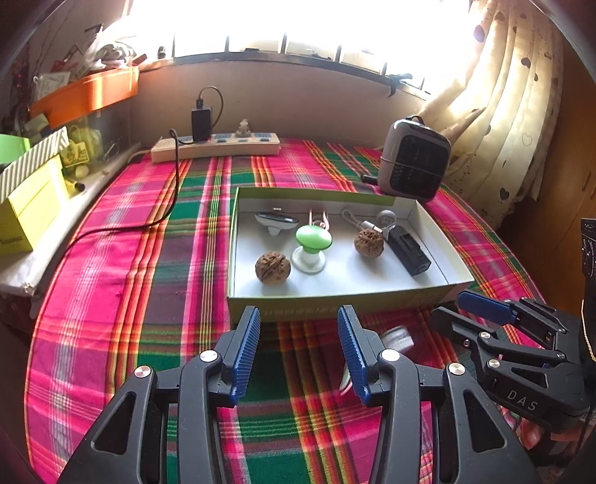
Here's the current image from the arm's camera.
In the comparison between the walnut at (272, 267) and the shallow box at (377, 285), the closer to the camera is the walnut.
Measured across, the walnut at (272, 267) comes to 2.9 cm.
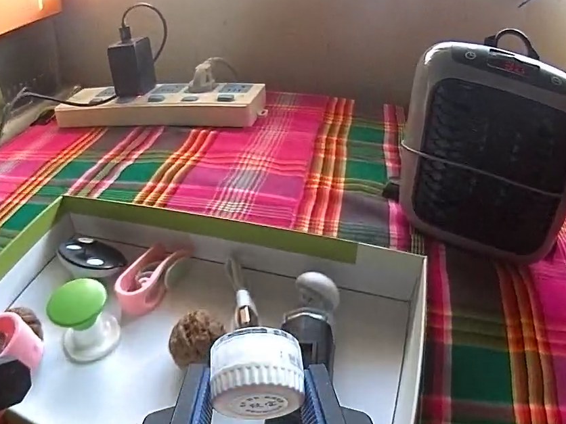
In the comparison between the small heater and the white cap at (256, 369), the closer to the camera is the white cap.
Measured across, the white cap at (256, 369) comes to 2.5 cm.
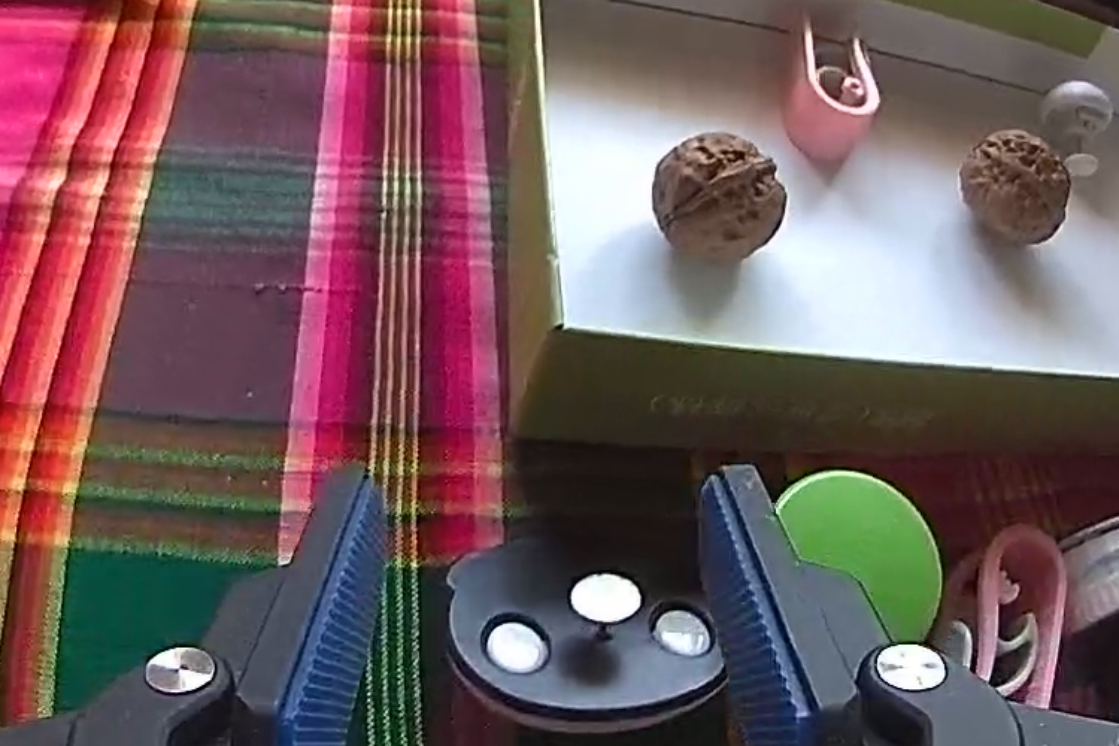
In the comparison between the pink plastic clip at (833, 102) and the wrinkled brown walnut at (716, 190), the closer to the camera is the wrinkled brown walnut.
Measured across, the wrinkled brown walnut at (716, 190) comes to 2.9 cm.
